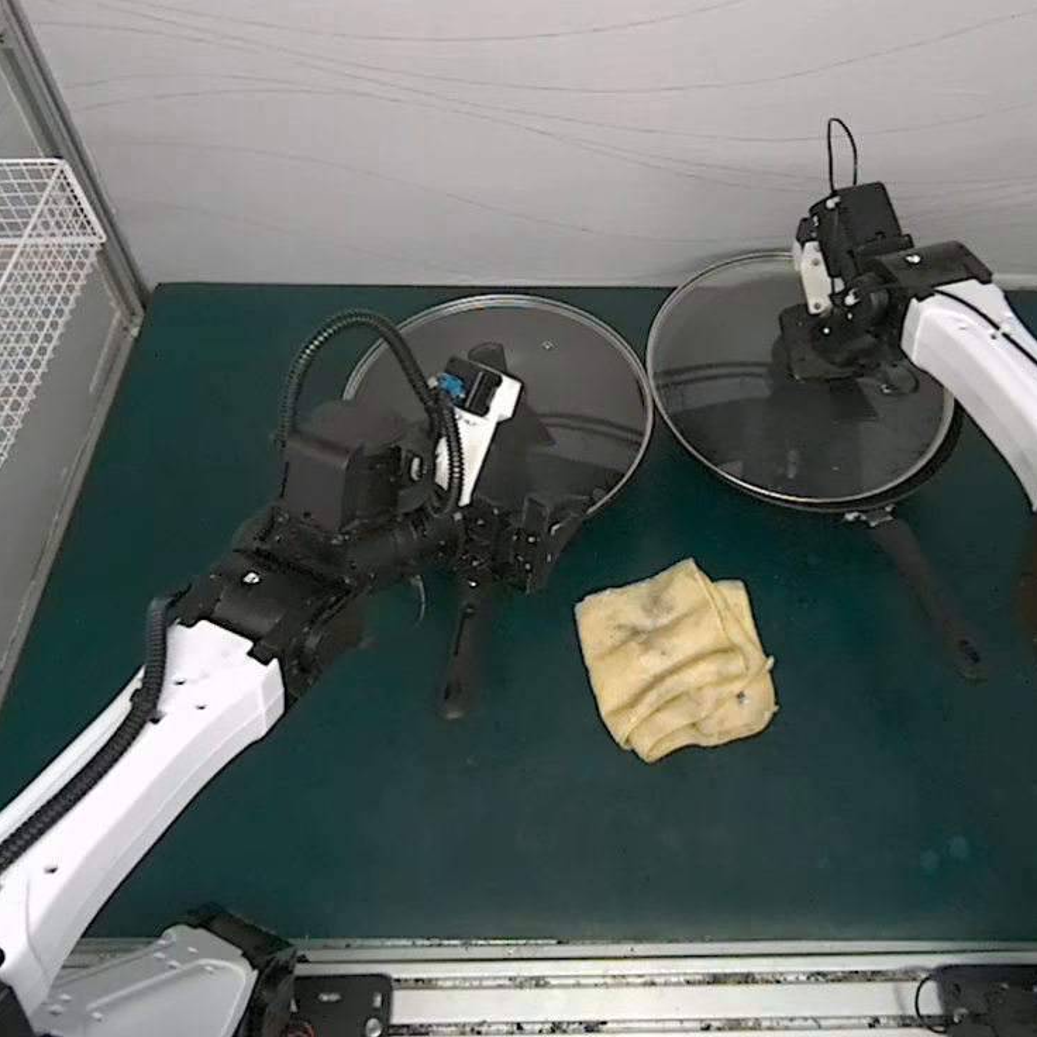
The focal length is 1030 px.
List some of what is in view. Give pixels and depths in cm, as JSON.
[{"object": "yellow cleaning cloth", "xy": [677, 660], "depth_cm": 92.2}]
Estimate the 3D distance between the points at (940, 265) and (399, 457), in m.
0.40
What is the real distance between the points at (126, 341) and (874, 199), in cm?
90.0
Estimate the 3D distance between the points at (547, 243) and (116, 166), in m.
0.48
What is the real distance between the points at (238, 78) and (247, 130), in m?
0.06
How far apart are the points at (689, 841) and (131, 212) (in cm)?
89.5
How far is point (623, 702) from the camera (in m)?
0.89
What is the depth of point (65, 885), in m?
0.43
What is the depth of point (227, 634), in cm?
54.1
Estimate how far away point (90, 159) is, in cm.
110.7
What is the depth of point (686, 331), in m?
1.08
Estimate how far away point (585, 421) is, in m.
1.15
